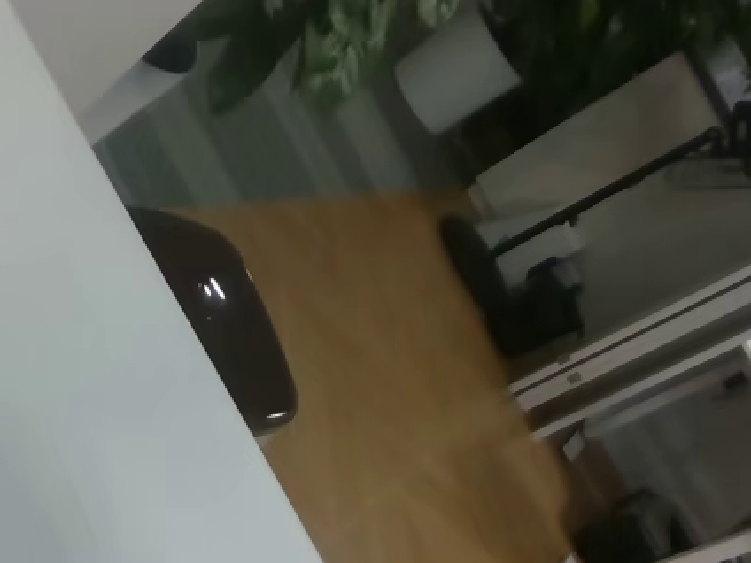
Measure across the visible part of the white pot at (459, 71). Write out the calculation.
Physical size ≈ 30.5 cm
Edges: (431, 36), (478, 109)
Size in pixels = √((478 − 431)² + (109 − 36)²) = 87 px
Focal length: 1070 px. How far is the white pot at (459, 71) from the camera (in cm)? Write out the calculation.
Distance from the camera = focal length × physical size / size in pixels = 1070 × 30.5 / 87 = 375.1 cm
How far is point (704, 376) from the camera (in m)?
3.656
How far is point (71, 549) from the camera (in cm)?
46.2
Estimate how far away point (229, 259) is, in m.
1.256
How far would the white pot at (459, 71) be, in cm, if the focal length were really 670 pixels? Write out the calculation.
Distance from the camera = focal length × physical size / size in pixels = 670 × 30.5 / 87 = 234.9 cm
